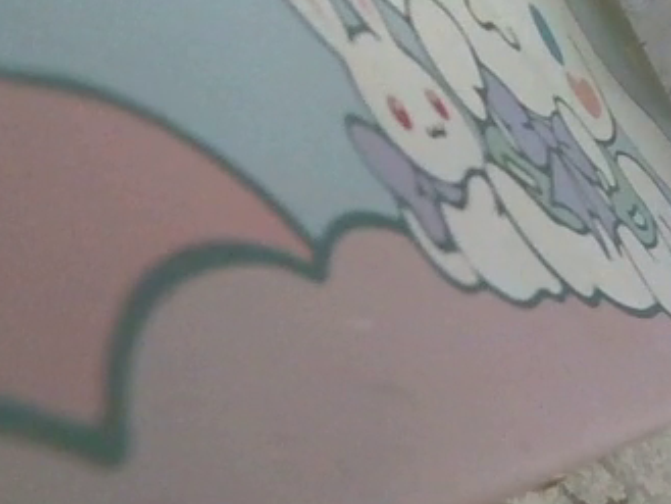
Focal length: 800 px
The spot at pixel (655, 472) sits 25 centimetres from the camera.
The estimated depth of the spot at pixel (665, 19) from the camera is 62 centimetres.
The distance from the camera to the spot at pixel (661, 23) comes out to 62 centimetres.
